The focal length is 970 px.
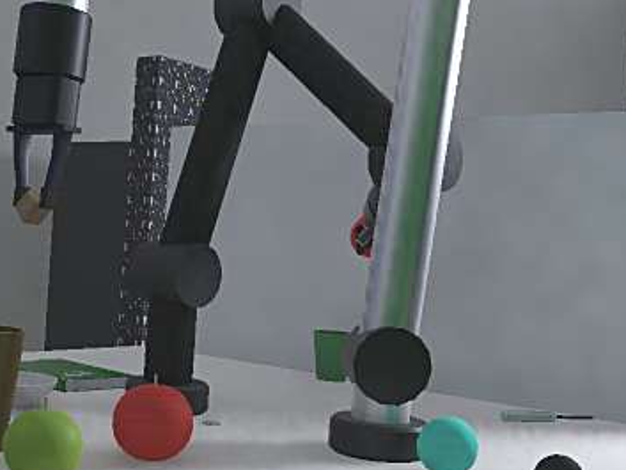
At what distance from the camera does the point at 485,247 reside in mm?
1520

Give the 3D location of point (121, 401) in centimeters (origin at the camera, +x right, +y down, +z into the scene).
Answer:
(-17.6, 15.4, 87.1)

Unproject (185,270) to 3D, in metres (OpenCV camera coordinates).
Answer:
(-0.149, 0.042, 1.117)

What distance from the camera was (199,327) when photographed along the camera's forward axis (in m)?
1.825

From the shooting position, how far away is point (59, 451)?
745 millimetres

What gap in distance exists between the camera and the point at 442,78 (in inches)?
39.18

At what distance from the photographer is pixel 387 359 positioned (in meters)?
0.972

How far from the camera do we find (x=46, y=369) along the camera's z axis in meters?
1.297

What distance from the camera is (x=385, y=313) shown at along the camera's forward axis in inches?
38.89

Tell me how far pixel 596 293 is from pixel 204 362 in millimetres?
641

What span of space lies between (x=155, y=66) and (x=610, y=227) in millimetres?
1161

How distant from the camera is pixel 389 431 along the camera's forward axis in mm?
963

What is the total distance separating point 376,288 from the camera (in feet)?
3.265

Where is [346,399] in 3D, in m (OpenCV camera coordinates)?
(0.046, 0.231, 1.355)
